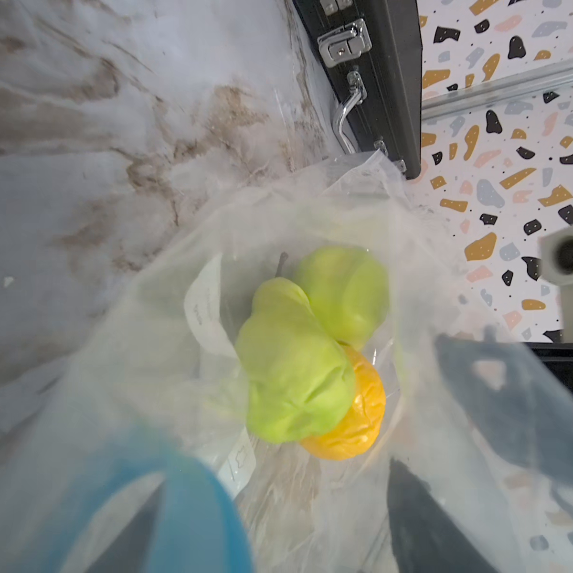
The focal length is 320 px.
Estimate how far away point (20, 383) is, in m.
0.096
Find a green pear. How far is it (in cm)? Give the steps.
Location: (298, 366)
Edges: (282, 278), (306, 437)
Apparent size = sqrt((306 - 282)^2 + (437 - 278)^2) = 161 px
Actual size ≈ 7.9 cm
Distance = focal length * actual size / apparent size = 320 * 7.9 / 161 = 15.7 cm
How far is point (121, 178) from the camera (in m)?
0.124
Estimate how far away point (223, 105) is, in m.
0.177
